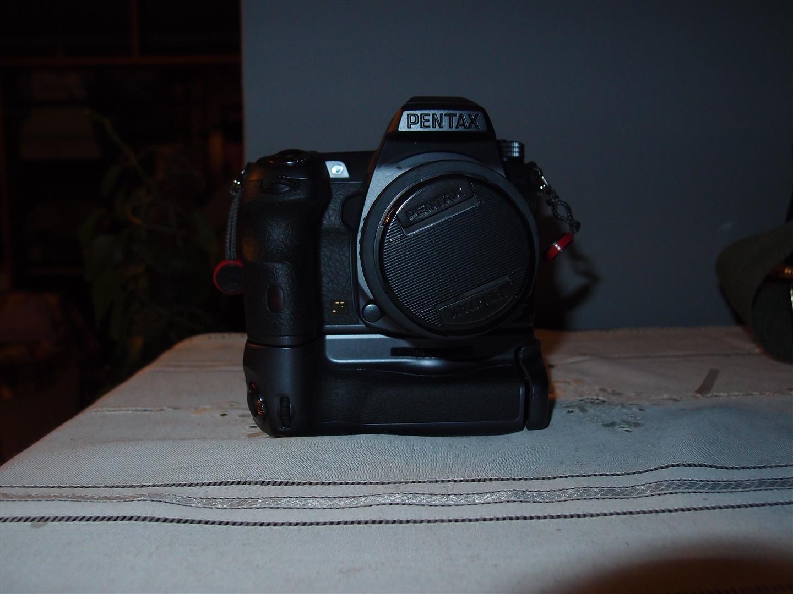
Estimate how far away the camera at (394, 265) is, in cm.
26.3
